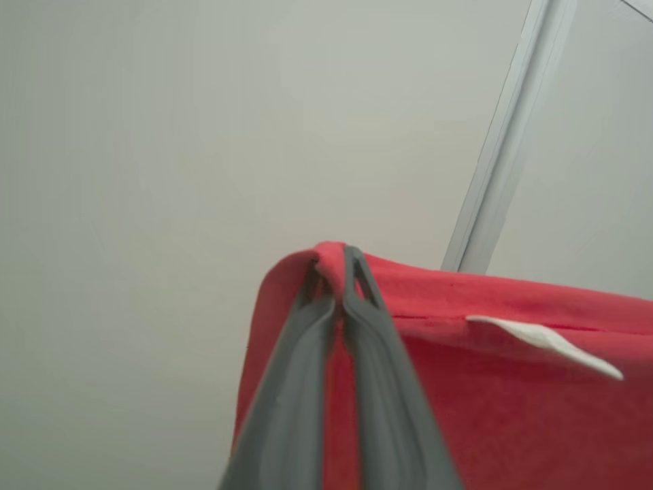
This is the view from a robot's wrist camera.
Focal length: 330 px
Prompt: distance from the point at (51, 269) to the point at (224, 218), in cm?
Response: Somewhere around 20.1cm.

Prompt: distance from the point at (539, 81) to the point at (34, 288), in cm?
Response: Somewhere around 70.1cm.

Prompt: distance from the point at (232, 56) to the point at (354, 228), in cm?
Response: Somewhere around 25.5cm.

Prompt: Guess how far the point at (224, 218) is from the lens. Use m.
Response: Estimated at 0.412m.

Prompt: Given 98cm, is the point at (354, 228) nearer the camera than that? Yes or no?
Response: yes

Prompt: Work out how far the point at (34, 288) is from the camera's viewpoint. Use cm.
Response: Roughly 39.1cm from the viewpoint.

